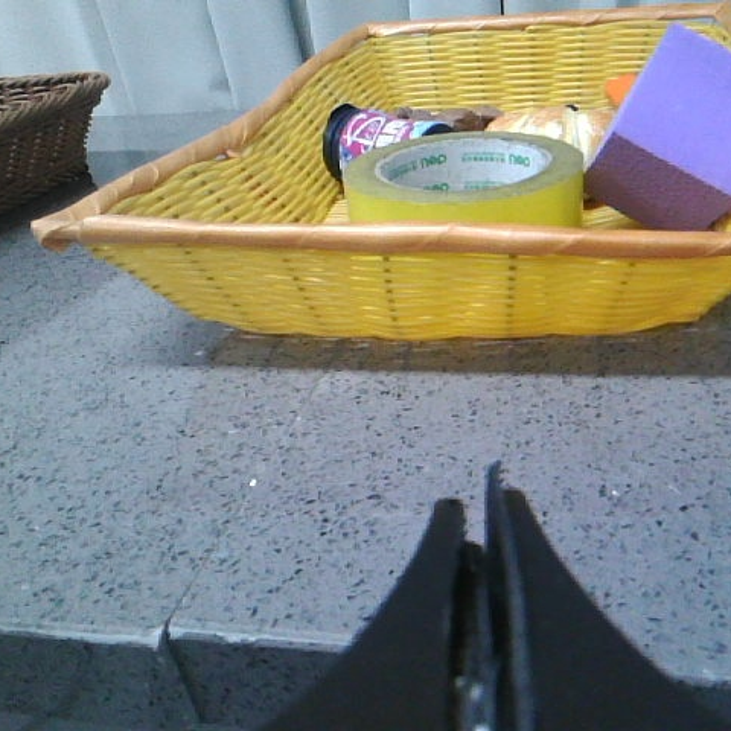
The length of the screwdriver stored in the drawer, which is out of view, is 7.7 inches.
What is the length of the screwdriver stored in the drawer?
The screwdriver is 7.7 inches long.
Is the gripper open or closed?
It appears closed.
in the cam frame, jaws up or down toward the tape at x=465, y=178
up
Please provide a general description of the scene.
A yellow woven basket with a light brown rim rests on a speckled grey surface and holds a roll of tape, a purple block and several other items. Part of a brown woven basket is visible at the left, and pale, folded material hangs in the background. The dark fingers of a gripper extend into view from the bottom.
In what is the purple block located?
In the yellow basket.
